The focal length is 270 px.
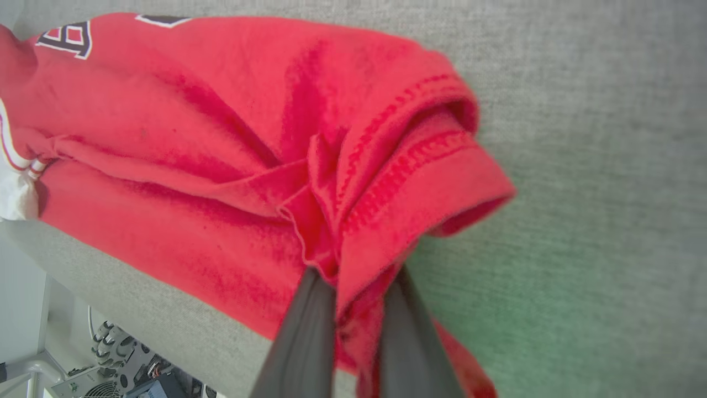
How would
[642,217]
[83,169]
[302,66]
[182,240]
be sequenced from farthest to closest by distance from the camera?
[83,169]
[182,240]
[302,66]
[642,217]

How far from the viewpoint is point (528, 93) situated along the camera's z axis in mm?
80

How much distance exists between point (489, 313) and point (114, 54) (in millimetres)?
213

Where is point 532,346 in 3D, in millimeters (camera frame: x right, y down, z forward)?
(58, 48, 83)

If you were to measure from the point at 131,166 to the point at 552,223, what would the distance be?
0.180 metres

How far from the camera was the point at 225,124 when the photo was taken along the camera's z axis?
0.385 feet

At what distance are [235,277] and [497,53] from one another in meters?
0.132

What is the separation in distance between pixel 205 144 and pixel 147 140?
41 mm

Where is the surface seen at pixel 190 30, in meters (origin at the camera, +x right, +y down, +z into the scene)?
(-0.071, -0.073, 0.118)

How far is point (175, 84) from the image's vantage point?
12.6 centimetres

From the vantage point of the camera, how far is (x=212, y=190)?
115 mm

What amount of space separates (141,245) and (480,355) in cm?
16.9

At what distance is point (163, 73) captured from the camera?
12.8 centimetres

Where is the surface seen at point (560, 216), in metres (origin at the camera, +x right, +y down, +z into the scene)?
(0.062, 0.007, 0.079)

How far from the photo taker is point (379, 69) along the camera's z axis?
8.8 centimetres

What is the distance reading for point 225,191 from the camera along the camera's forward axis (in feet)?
0.369

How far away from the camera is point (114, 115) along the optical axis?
140mm

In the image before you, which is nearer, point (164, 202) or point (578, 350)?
point (578, 350)

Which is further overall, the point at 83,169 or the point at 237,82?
the point at 83,169

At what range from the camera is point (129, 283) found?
16.1cm

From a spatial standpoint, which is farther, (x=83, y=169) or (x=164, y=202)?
(x=83, y=169)

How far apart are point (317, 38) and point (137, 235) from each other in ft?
0.458

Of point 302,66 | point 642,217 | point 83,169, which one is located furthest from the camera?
point 83,169
